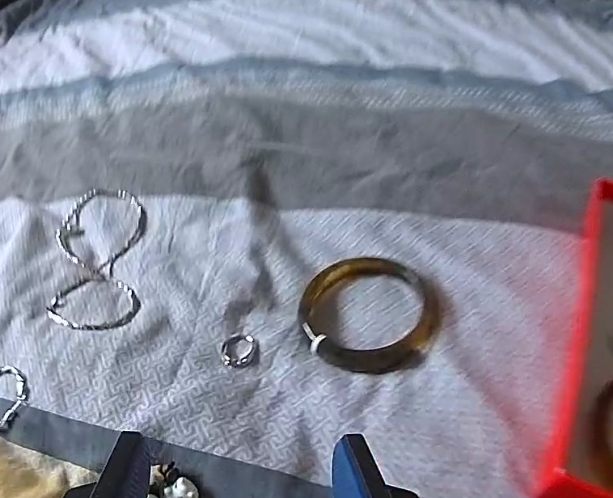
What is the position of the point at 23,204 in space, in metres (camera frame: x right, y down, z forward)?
(-0.236, -0.044, 0.373)

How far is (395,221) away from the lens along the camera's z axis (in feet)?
1.05

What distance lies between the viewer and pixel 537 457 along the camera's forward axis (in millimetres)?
202

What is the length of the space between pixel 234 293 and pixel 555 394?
0.616ft

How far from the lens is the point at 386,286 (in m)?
0.29

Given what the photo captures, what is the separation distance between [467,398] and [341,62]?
15.85 inches

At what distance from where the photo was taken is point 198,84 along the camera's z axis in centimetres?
49.0

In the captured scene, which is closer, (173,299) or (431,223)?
(173,299)

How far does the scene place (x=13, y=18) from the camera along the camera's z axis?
96.5 cm

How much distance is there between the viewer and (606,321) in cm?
25.1

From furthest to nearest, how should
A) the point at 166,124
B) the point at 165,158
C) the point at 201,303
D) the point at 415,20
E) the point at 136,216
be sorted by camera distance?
the point at 415,20
the point at 166,124
the point at 165,158
the point at 136,216
the point at 201,303

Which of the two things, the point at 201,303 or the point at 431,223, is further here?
the point at 431,223

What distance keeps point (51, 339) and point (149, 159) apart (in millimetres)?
185

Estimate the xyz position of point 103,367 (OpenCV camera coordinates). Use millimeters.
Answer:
(-109, 63, 249)

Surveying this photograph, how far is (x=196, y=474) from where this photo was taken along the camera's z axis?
0.679ft

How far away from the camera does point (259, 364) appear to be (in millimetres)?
253

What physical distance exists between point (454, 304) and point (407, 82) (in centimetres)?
28.6

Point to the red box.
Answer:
(566, 476)
